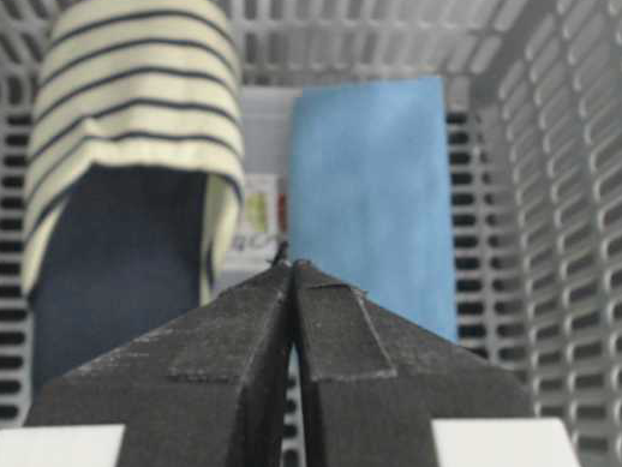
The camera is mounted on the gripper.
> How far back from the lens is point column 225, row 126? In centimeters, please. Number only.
37.2
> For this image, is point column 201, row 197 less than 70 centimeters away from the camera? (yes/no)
Yes.
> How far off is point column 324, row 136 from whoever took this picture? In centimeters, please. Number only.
39.5
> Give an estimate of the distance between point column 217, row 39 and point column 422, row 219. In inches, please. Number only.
5.6
